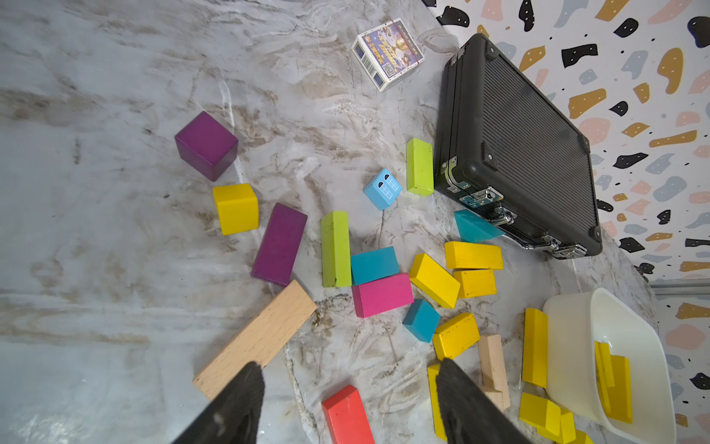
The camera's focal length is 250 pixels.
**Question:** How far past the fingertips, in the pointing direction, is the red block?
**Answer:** approx. 5.2 cm

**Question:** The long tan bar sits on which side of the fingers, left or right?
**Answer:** left

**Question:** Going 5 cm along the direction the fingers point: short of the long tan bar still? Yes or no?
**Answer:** yes

